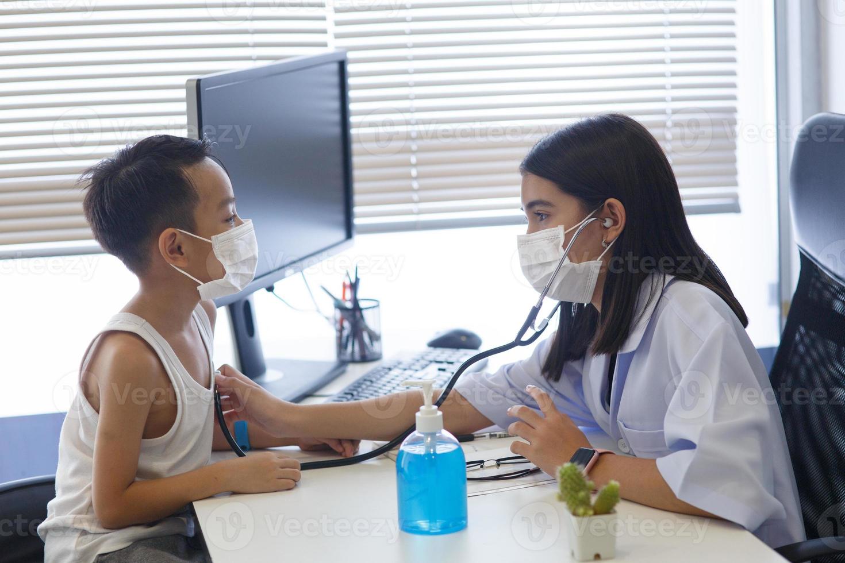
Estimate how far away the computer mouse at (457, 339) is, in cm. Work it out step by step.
Edges: (428, 341), (481, 343)
Actual size ~ 8.6 cm
Apparent size = sqrt((481 - 428)**2 + (343 - 341)**2) = 53 px
Focal length ~ 1950 px
Distance = focal length * actual size / apparent size = 1950 * 8.6 / 53 = 316.4 cm
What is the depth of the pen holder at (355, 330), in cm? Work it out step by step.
Edges: (359, 299), (359, 362)
Actual size ~ 10.2 cm
Apparent size = 362 - 299 = 63 px
Distance = focal length * actual size / apparent size = 1950 * 10.2 / 63 = 315.7 cm
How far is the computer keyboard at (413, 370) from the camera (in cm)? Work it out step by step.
Edges: (328, 401), (479, 352)
Actual size ~ 24.4 cm
Apparent size = sqrt((479 - 328)**2 + (401 - 352)**2) = 159 px
Distance = focal length * actual size / apparent size = 1950 * 24.4 / 159 = 299.2 cm
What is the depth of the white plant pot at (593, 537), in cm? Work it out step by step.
Edges: (593, 515), (593, 561)
Actual size ~ 5.7 cm
Apparent size = 561 - 515 = 46 px
Distance = focal length * actual size / apparent size = 1950 * 5.7 / 46 = 241.6 cm
